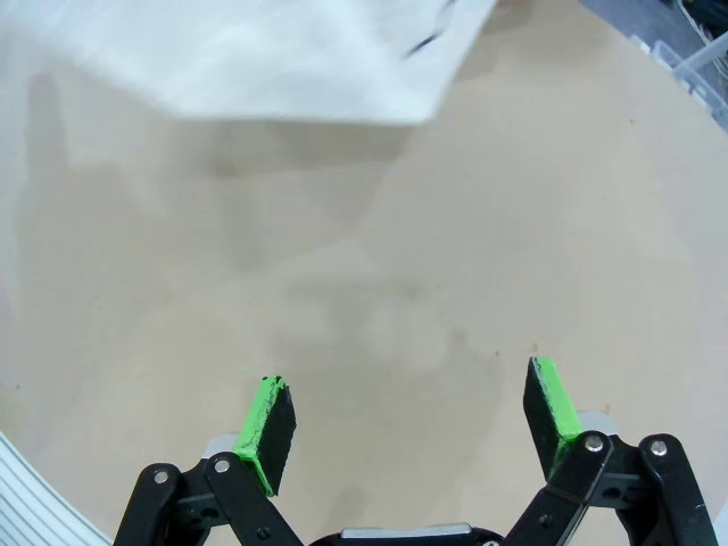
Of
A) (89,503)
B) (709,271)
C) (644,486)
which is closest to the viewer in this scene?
(644,486)

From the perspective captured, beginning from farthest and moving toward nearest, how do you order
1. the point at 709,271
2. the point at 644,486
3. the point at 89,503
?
the point at 709,271 > the point at 89,503 > the point at 644,486

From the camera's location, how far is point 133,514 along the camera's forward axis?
0.237 feet

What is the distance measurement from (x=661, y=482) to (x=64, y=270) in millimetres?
341

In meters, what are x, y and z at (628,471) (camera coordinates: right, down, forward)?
(0.065, 0.047, 0.080)

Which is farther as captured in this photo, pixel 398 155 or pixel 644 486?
pixel 398 155

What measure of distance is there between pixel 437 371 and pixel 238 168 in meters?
0.187

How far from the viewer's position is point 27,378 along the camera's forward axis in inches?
9.32

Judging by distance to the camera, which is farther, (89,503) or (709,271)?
(709,271)

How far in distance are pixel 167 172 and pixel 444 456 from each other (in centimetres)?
26.9

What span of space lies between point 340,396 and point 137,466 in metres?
0.158

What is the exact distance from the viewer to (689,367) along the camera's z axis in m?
0.273

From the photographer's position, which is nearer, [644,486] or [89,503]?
[644,486]

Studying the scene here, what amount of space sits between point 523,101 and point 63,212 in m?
0.359

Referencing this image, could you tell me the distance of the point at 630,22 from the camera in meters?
1.204

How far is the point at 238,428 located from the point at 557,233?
25.7 cm

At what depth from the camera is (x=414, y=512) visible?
250mm

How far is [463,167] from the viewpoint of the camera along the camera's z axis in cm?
27.1

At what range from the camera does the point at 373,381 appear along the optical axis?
0.839 ft

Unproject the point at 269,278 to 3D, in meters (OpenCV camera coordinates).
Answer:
(-0.061, -0.002, 0.256)

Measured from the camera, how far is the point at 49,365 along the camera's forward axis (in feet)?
0.785

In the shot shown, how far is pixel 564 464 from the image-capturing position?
0.079m

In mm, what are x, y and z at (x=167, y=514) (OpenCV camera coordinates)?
(-46, 54, 77)
